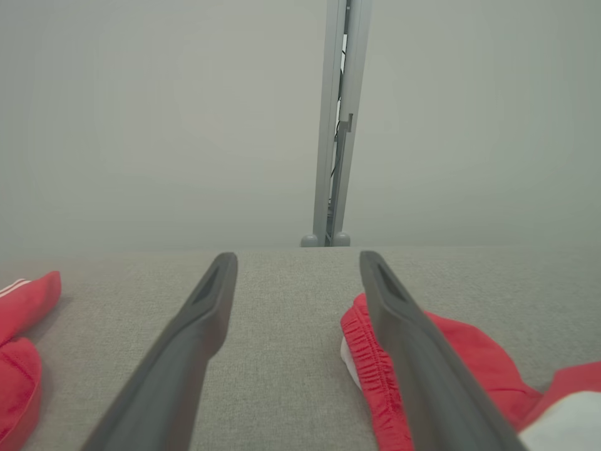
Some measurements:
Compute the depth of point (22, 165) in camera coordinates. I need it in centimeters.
59.1 cm
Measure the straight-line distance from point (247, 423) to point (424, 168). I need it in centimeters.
61.5 cm
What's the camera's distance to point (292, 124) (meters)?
0.600 m
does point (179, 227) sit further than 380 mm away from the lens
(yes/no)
yes
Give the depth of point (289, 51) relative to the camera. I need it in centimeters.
54.6 cm
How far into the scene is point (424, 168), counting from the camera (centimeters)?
66.4 cm
